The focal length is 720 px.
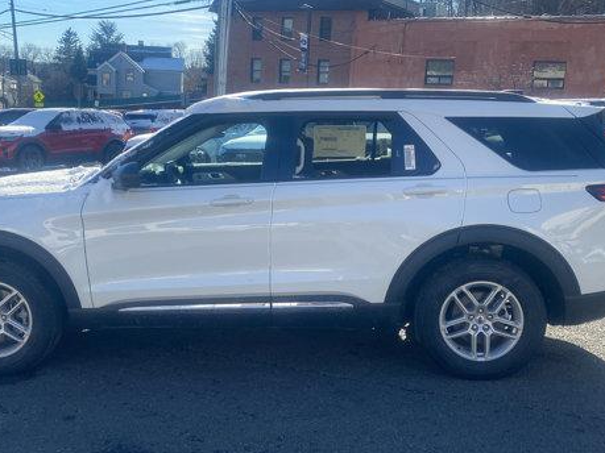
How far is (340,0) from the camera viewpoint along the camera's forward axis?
45584mm

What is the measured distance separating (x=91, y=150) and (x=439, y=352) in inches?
664

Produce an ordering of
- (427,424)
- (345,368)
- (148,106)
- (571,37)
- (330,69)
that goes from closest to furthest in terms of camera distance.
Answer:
(427,424) < (345,368) < (571,37) < (330,69) < (148,106)

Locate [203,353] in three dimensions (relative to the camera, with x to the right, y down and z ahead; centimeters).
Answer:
(-72, 93, 525)

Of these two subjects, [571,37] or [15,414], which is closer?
[15,414]

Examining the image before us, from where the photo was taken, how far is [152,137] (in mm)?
4787

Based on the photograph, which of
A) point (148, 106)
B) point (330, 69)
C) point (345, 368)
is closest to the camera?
point (345, 368)

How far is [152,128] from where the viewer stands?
88.9 feet

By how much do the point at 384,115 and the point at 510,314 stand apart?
1.56m

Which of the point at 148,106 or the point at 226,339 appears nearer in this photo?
the point at 226,339

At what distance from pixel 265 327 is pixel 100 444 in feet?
4.43

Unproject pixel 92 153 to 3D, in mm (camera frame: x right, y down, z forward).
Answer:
(-5879, -2053, 20021)

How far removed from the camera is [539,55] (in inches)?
1404

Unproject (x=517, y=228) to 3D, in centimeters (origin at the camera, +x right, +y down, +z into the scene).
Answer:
(138, 1, 469)

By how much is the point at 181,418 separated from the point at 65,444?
67cm

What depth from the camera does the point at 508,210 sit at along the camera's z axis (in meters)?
4.68

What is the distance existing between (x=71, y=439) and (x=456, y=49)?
3588 cm

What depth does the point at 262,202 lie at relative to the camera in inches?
181

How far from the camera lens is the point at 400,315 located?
478 centimetres

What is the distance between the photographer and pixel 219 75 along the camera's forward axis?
19.4 metres

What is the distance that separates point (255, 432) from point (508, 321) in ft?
6.08

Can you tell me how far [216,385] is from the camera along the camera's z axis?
4667 millimetres

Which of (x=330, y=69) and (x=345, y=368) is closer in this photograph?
(x=345, y=368)
